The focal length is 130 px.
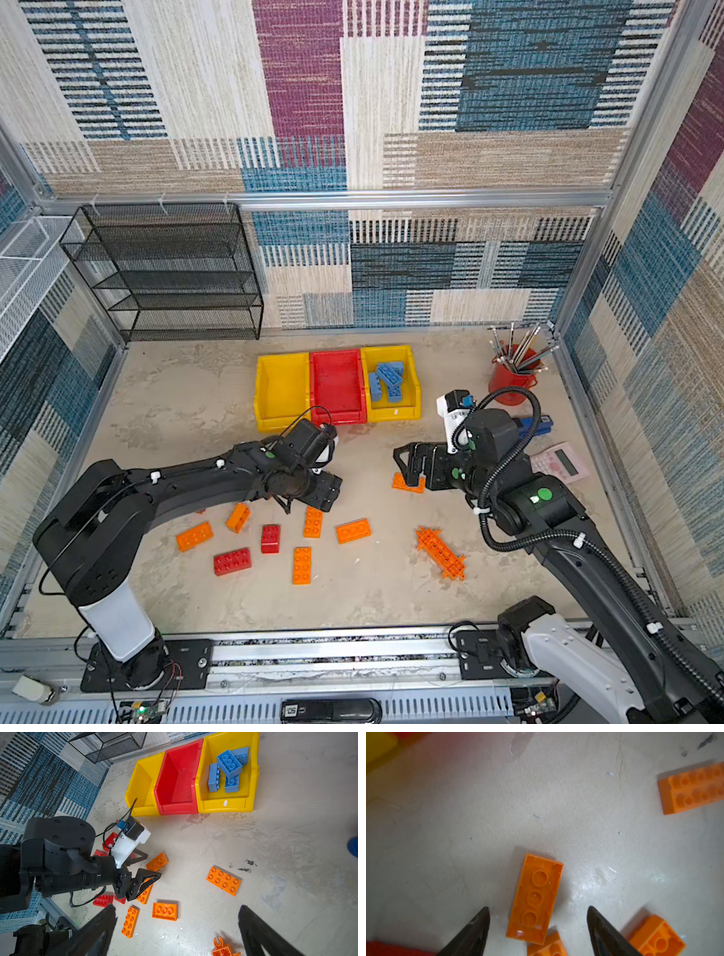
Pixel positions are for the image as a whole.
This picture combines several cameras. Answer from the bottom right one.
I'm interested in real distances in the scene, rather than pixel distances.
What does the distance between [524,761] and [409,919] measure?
161 millimetres

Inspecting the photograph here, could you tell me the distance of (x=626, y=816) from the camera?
0.388ft

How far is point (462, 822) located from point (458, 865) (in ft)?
0.116

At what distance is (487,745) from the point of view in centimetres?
10.8

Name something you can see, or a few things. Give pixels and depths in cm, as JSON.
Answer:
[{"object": "upturned orange brick", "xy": [535, 898], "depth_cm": 10.3}]

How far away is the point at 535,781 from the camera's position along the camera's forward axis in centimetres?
11.1

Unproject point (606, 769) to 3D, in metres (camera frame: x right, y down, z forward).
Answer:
(0.063, -0.061, 0.116)

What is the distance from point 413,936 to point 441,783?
12.5 cm

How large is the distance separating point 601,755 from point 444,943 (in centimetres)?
21.0

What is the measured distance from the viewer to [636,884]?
121 millimetres

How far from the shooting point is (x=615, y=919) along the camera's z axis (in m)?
0.120

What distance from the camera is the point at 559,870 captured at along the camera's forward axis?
10.2cm

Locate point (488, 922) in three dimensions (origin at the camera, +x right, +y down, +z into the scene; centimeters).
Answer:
(-3.5, 5.5, 8.9)

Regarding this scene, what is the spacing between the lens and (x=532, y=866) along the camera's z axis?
0.335ft

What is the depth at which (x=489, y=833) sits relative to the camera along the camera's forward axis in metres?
0.110
